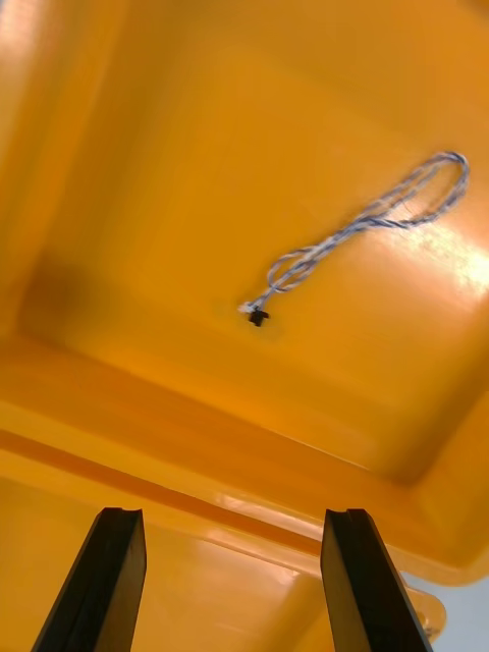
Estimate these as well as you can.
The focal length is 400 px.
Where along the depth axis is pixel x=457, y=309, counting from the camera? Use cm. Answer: Close to 25.6 centimetres.
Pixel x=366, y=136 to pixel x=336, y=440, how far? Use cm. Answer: The distance is about 19.7 centimetres.
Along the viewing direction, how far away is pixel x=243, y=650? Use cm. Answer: Around 35.2 centimetres.
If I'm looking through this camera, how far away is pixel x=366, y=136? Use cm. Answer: 22.0 centimetres.
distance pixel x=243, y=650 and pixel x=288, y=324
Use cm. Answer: Around 30.6 centimetres, point to point.
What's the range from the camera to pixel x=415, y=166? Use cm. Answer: It's about 22.6 centimetres away.
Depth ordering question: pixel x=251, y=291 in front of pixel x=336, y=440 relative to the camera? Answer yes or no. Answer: yes
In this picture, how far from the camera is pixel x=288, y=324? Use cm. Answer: I'd say 25.3 centimetres.
